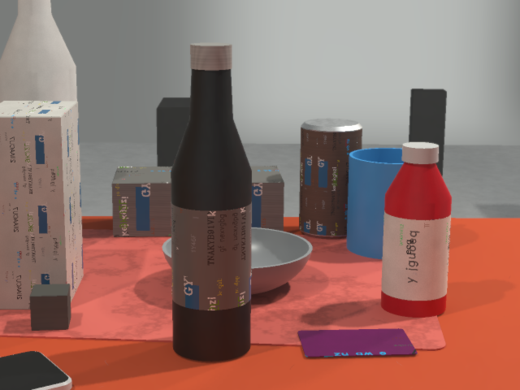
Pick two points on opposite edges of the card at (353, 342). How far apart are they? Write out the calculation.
Actual span ≈ 8.6 cm
Opposite edges: (302, 343), (410, 341)
Span in pixels = √((410 - 302)² + (343 - 341)²) = 108 px
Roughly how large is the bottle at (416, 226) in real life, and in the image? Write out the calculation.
Actual span ≈ 14.6 cm
Opposite edges: (412, 317), (420, 142)
Span in pixels = √((420 - 412)² + (317 - 142)²) = 175 px
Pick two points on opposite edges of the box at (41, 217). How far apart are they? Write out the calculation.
Actual span ≈ 16.2 cm
Opposite edges: (41, 101), (41, 283)
Span in pixels = 283 - 101 = 182 px
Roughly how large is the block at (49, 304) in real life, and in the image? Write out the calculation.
Actual span ≈ 3.7 cm
Opposite edges: (49, 285), (51, 329)
Span in pixels = √((51 - 49)² + (329 - 285)²) = 44 px
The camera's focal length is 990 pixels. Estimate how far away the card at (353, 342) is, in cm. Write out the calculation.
Distance from the camera = focal length · actual span / span in pixels = 990 · 8.6 / 108 = 78.8 cm
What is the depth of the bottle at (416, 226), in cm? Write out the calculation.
Distance from the camera = focal length · actual span / span in pixels = 990 · 14.6 / 175 = 82.6 cm
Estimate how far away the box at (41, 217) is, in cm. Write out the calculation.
Distance from the camera = focal length · actual span / span in pixels = 990 · 16.2 / 182 = 88.1 cm
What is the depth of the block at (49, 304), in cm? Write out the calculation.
Distance from the camera = focal length · actual span / span in pixels = 990 · 3.7 / 44 = 83.2 cm
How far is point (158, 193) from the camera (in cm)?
105.9
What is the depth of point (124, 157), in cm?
509.4
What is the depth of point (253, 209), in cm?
107.0
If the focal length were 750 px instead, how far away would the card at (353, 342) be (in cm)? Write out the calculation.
Distance from the camera = focal length · actual span / span in pixels = 750 · 8.6 / 108 = 59.7 cm
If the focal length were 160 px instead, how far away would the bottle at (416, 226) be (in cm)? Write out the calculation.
Distance from the camera = focal length · actual span / span in pixels = 160 · 14.6 / 175 = 13.3 cm
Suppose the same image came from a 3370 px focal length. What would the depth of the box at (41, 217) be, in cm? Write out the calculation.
Distance from the camera = focal length · actual span / span in pixels = 3370 · 16.2 / 182 = 300.0 cm
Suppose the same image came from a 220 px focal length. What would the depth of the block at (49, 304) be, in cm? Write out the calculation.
Distance from the camera = focal length · actual span / span in pixels = 220 · 3.7 / 44 = 18.5 cm
